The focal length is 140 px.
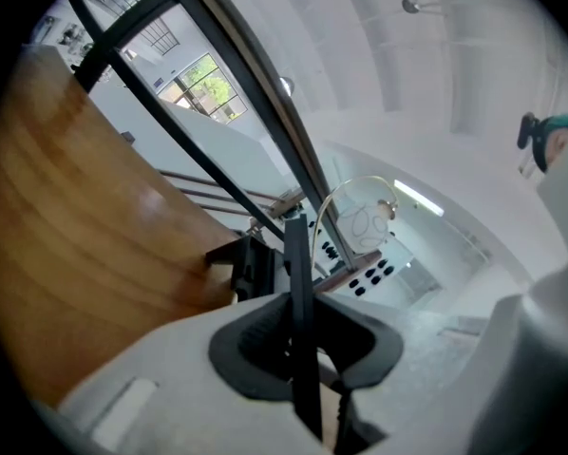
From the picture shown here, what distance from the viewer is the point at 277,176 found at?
2.114 meters

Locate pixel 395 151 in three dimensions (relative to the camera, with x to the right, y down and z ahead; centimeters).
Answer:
(160.3, -111.3, 157.1)

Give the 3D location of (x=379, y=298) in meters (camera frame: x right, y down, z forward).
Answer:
(3.244, 2.511, 4.045)

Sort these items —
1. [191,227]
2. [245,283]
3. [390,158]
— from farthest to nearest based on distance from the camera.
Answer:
[390,158], [191,227], [245,283]

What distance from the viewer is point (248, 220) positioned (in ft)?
7.609

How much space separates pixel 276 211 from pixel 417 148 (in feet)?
7.718

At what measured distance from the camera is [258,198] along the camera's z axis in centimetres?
211.2

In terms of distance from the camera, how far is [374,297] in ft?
13.602

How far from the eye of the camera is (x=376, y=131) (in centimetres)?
200.9

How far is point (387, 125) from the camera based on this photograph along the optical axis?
194.9 centimetres

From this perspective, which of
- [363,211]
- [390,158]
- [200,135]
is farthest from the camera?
[390,158]

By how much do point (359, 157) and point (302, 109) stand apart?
4366 millimetres

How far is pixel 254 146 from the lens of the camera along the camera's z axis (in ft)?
5.545

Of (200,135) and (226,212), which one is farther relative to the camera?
(226,212)

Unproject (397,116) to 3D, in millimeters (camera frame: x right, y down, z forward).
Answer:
(2265, -2286, 1926)

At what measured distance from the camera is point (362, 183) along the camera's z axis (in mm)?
3813

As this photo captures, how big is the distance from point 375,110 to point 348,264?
3.799m

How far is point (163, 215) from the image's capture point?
197 mm

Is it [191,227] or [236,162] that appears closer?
[191,227]

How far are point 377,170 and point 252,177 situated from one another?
6.237 feet

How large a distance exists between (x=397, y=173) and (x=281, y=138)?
1971 millimetres

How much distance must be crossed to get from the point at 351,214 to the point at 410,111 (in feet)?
11.612

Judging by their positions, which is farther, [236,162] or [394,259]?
[394,259]
